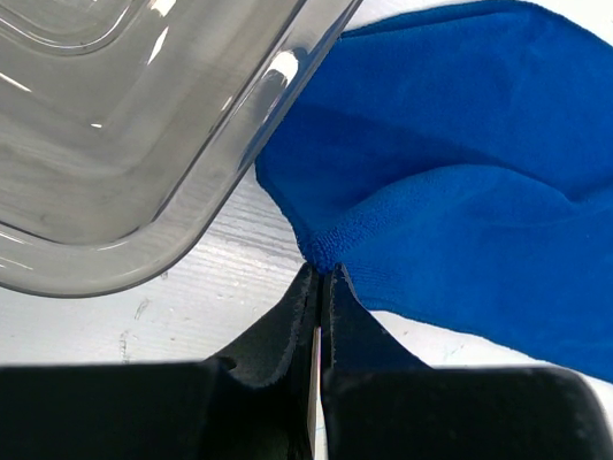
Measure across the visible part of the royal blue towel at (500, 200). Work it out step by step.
Actual span ≈ 24.0 cm
Edges: (460, 330), (558, 16)
Span in pixels = sqrt((558 - 460)^2 + (330 - 16)^2) = 329 px
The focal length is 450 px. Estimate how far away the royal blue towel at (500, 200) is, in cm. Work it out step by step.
Depth = focal length * actual span / span in pixels = 450 * 24.0 / 329 = 32.8 cm
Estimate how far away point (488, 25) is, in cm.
29.1
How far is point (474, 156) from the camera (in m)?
0.314
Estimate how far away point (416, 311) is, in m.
0.310
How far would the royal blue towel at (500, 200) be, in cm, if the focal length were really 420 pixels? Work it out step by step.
Depth = focal length * actual span / span in pixels = 420 * 24.0 / 329 = 30.6 cm
